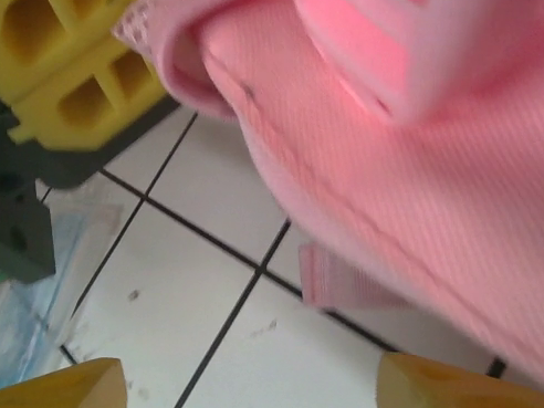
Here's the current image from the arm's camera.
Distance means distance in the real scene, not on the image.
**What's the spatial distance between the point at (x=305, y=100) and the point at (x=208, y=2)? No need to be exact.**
24 millimeters

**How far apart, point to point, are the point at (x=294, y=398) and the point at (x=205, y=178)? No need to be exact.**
126 millimeters

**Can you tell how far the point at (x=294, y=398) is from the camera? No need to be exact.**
172 millimeters

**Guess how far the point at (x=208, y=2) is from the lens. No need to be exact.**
73 millimeters

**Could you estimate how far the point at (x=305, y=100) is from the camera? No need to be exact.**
68 millimeters

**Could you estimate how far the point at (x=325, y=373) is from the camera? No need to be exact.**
171 millimeters

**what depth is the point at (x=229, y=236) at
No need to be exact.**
220 millimeters

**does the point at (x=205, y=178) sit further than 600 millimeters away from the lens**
no

